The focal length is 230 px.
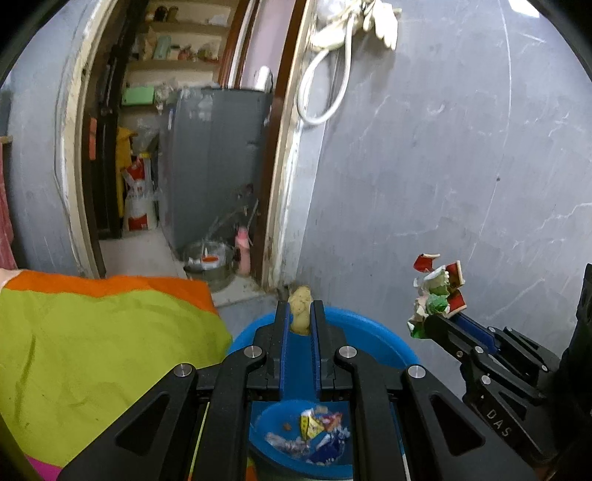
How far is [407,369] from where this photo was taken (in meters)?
0.065

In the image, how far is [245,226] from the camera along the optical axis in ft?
3.476

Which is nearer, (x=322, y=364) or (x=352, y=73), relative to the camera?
(x=322, y=364)

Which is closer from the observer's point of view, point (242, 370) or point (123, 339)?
point (242, 370)

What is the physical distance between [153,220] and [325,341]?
159.8 cm

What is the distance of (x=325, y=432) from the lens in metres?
0.355

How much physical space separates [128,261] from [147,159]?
696 mm

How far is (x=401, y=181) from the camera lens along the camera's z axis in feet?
1.798

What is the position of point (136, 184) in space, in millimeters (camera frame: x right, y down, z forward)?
(-1015, -413, 1131)

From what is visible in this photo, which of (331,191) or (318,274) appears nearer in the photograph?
(331,191)

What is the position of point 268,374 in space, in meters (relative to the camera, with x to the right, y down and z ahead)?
(-0.010, 0.043, 0.069)

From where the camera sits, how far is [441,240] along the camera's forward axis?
480mm

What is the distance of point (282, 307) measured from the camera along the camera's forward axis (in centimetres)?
11.1

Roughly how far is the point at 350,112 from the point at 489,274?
0.622 m

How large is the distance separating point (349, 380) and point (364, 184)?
2.171 feet

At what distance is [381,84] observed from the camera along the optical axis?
51.3 centimetres

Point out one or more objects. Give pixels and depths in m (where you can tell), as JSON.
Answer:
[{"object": "bed cover", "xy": [93, 344]}, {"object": "blue bin", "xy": [373, 346], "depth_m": 0.331}]

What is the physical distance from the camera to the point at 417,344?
0.559 metres
